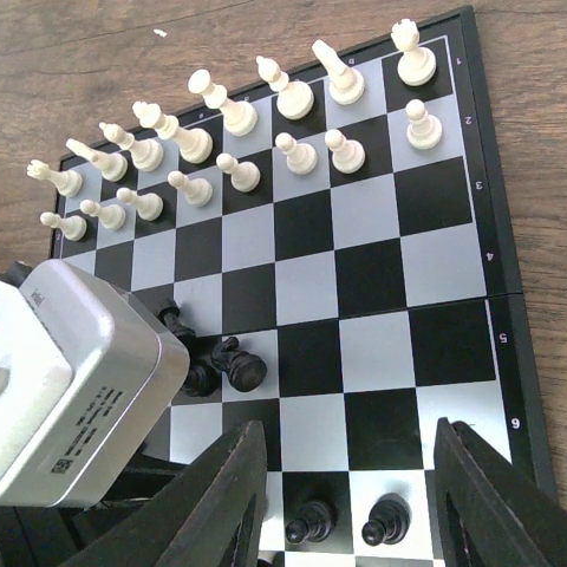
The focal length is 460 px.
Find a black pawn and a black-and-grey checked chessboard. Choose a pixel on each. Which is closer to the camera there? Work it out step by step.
Black pawn: pixel (386, 526), depth ≈ 16.8 cm
Black-and-grey checked chessboard: pixel (371, 280), depth ≈ 20.4 cm
Comparison: 16.8 < 20.4
Answer: black pawn
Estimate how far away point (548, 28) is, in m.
0.214
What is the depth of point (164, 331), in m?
0.108
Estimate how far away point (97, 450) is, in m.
0.096
